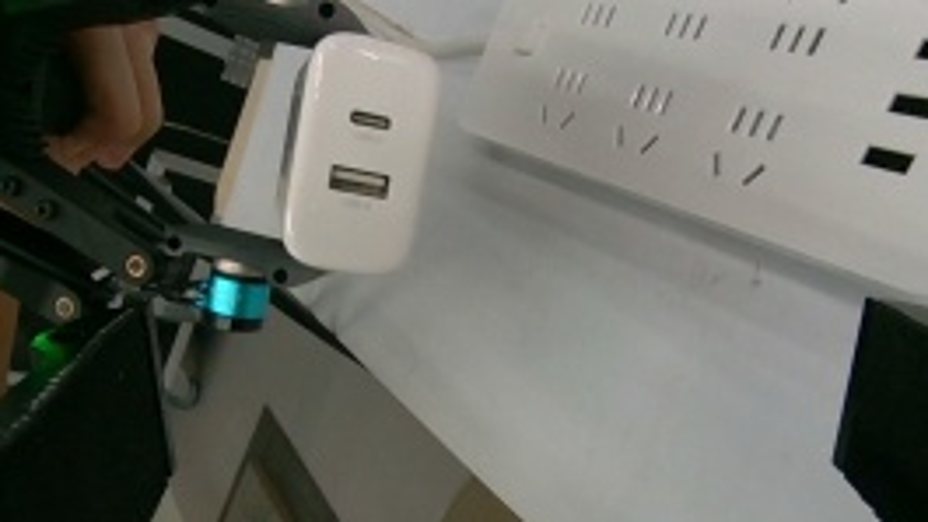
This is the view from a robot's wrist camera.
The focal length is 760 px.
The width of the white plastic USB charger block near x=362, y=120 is 2.8 cm.
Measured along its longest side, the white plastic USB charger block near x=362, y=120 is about 4.6 cm.
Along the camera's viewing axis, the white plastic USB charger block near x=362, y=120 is 15.3 cm out.
